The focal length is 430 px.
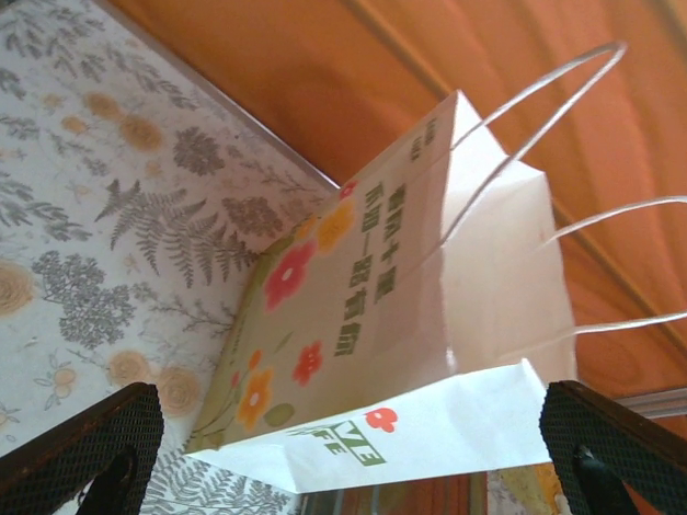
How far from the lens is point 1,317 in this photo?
0.292 m

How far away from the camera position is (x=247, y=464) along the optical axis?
0.334 m

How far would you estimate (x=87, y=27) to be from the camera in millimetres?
428

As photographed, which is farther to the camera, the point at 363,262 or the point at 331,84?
the point at 331,84

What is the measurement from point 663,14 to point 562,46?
85mm

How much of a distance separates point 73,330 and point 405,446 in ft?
0.830

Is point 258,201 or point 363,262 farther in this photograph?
point 258,201

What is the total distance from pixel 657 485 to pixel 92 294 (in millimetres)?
366

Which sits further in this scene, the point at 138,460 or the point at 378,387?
the point at 378,387

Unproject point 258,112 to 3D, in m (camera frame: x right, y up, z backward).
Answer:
(-0.112, 0.191, -0.560)

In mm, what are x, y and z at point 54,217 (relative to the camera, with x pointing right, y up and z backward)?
(-231, 32, -339)

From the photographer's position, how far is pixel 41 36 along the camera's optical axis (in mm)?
392

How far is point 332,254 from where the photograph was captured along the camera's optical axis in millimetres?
304

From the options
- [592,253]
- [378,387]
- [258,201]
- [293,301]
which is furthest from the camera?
[592,253]

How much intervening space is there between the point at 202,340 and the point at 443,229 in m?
0.261

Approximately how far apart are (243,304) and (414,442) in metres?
0.216

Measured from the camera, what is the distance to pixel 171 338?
0.361 meters

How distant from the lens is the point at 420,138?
28.4 centimetres

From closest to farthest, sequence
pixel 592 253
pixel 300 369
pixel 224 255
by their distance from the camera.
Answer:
pixel 300 369
pixel 224 255
pixel 592 253

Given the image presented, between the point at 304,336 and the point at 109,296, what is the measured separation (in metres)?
0.179

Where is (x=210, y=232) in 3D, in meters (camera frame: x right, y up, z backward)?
(-0.133, 0.025, -0.428)

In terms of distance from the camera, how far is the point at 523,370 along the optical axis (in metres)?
0.190

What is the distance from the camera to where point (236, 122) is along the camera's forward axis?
0.511m
